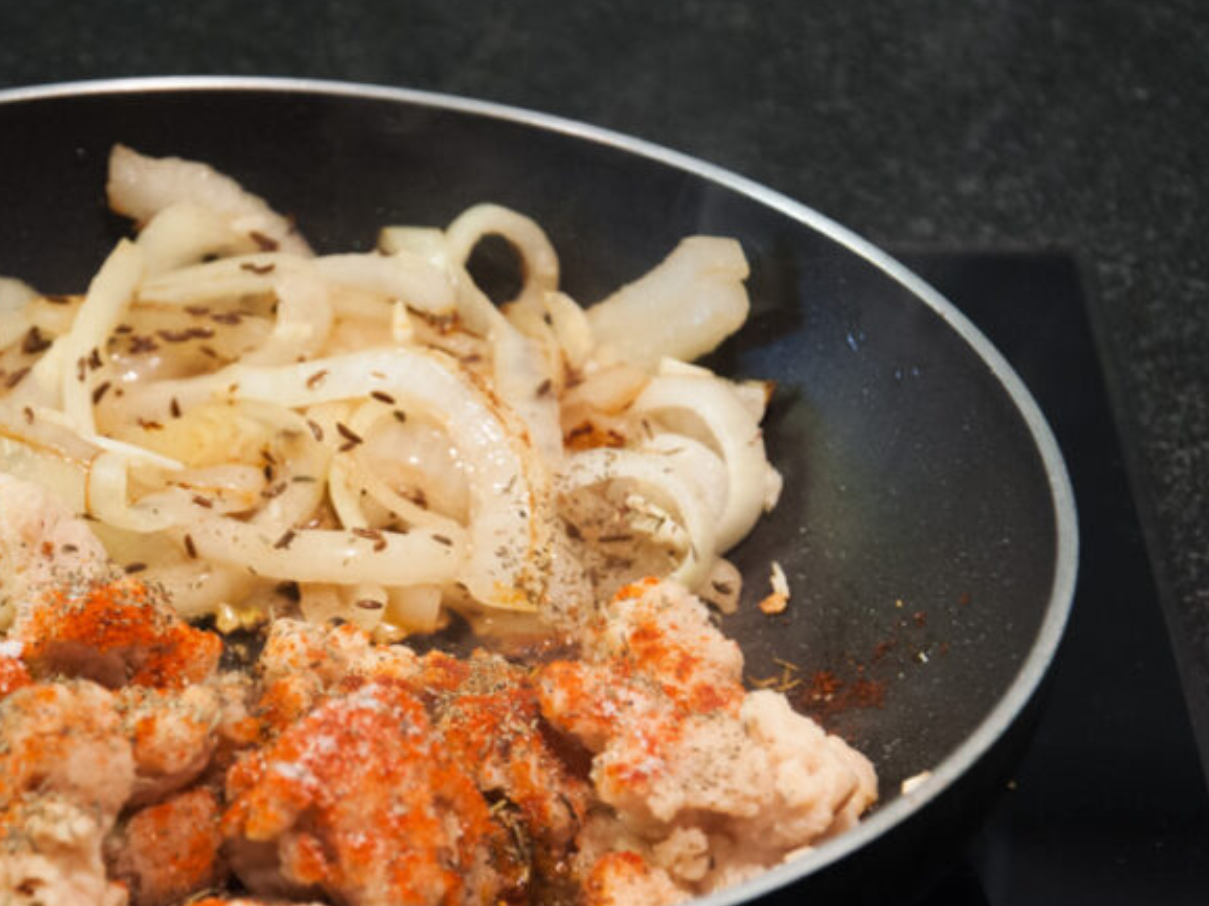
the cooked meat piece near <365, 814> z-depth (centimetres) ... 38.3
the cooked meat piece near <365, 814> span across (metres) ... 0.039
